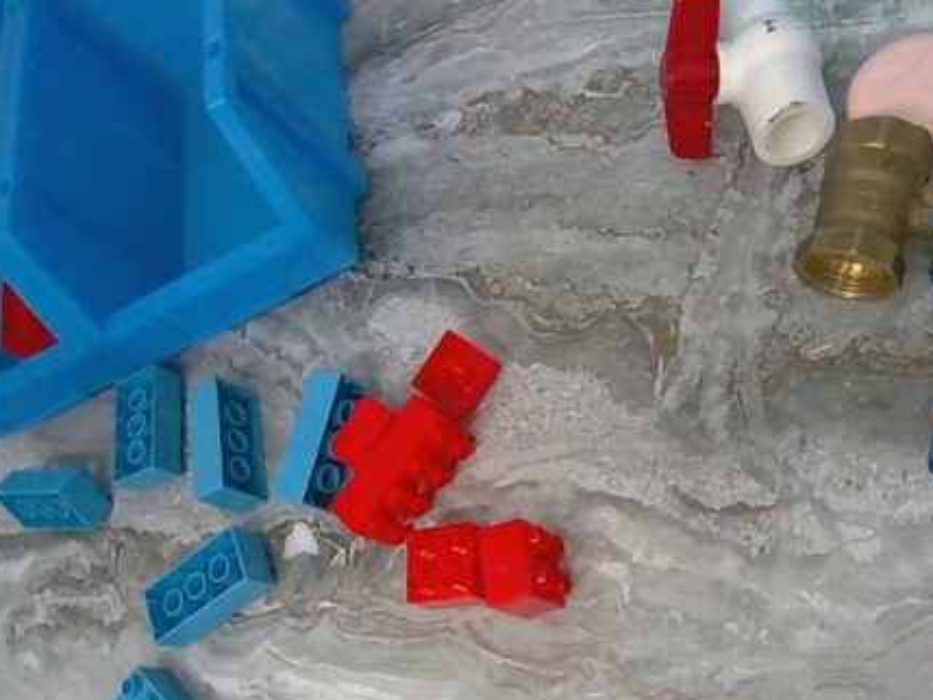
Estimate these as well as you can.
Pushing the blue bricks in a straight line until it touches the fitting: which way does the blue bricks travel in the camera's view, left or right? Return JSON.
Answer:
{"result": "right"}
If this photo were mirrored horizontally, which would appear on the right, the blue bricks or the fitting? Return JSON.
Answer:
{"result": "the blue bricks"}
